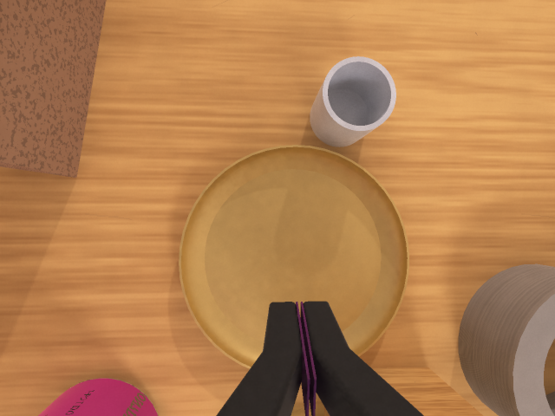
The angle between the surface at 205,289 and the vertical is 66 degrees.
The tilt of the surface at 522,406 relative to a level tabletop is 1 degree.
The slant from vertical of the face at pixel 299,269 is 90 degrees.
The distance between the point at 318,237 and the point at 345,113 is 9 cm.
